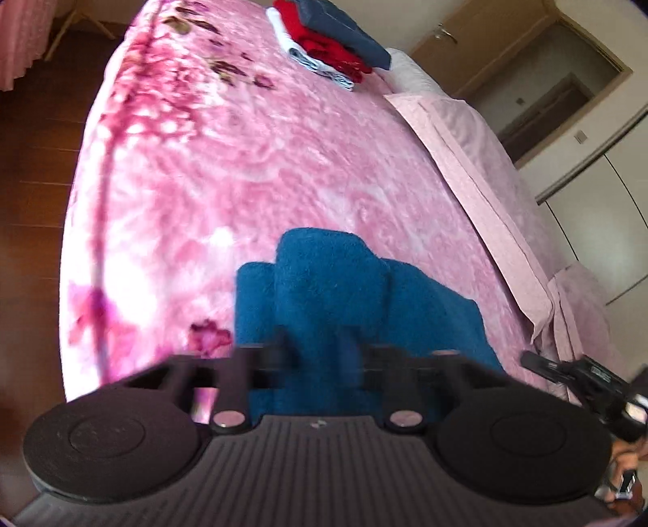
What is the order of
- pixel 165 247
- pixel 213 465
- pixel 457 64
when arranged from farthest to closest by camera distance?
1. pixel 457 64
2. pixel 165 247
3. pixel 213 465

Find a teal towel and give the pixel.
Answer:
[357, 292]

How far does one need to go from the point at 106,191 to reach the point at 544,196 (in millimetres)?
2281

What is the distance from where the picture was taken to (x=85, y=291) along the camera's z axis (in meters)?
0.137

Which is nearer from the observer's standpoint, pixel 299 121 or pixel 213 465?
pixel 213 465

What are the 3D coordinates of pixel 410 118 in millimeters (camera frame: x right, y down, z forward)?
(238, -369, 708)

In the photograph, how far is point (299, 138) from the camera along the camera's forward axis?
1.202ft

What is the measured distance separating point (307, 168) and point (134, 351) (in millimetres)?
270

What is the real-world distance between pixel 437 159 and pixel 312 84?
0.364 m

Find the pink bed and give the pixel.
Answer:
(251, 161)

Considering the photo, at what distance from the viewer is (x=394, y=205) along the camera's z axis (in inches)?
17.91

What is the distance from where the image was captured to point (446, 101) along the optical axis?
68.0 cm

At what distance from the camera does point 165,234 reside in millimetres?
189

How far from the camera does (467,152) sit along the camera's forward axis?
0.642 meters

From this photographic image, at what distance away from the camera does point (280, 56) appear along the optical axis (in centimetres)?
47.0

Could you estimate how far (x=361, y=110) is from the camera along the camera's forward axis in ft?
1.956

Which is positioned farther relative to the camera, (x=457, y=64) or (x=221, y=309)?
(x=457, y=64)

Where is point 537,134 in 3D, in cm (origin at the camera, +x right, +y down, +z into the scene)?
(232.8, -134.0, 241.3)

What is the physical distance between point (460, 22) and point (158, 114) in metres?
2.204
